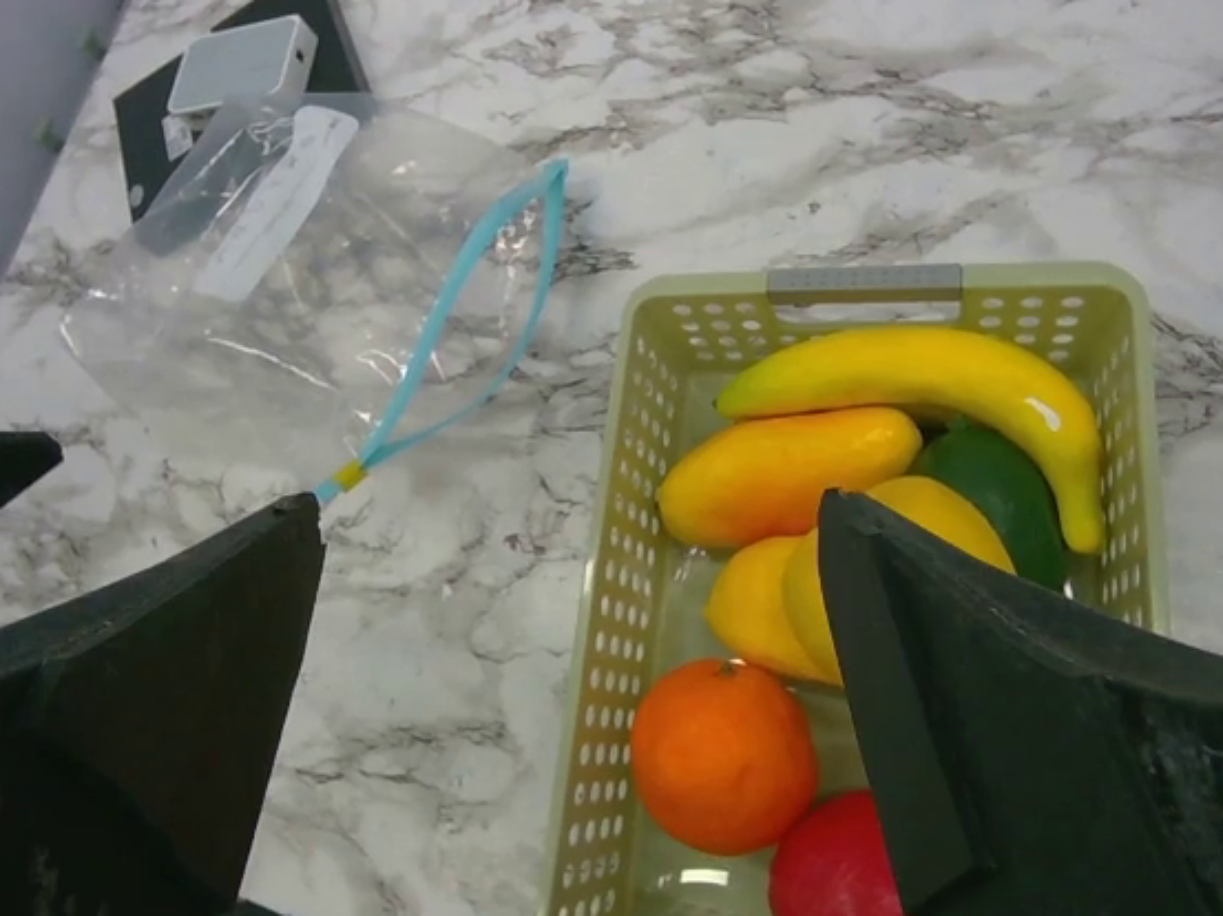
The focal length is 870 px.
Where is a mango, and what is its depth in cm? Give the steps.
Location: (788, 474)
Opposite edges: (660, 501), (918, 448)
Size in the image = √((918 - 660)² + (501 - 448)²) = 263 px
Actual size ≈ 11.3 cm
Distance from the camera = focal length · actual size / size in the image = 870 · 11.3 / 263 = 37.4 cm
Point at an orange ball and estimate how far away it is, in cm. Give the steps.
Location: (722, 753)
Opposite edges: (724, 662), (724, 855)
Size in the image = 855 - 662 = 193 px
Actual size ≈ 7.1 cm
Distance from the camera = focal length · actual size / size in the image = 870 · 7.1 / 193 = 32.0 cm
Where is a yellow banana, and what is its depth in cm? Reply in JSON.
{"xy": [932, 381], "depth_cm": 35.3}
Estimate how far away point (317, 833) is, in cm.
44.8
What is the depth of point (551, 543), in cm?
46.0
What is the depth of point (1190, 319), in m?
0.391
